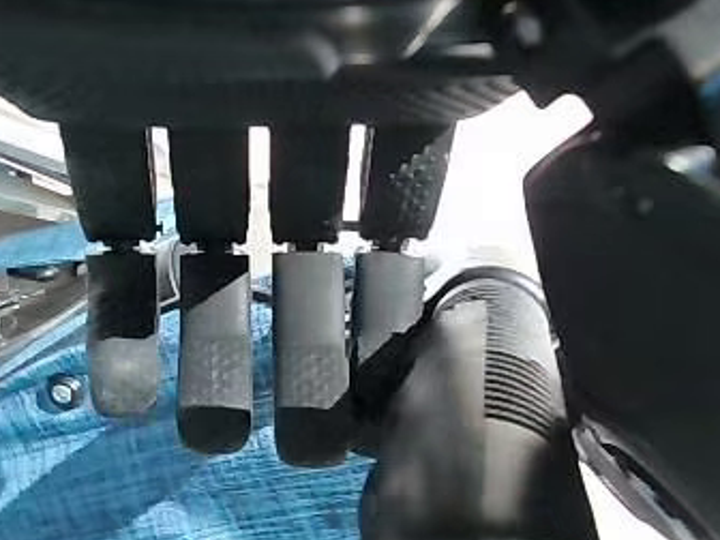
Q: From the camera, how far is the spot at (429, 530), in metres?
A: 0.085
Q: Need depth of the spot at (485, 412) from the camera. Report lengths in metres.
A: 0.092
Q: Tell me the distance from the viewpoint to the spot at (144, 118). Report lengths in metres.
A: 0.083
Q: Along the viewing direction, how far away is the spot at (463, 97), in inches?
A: 3.3
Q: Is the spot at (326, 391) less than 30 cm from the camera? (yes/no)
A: Yes.
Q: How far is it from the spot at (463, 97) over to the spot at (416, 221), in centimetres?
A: 4.6
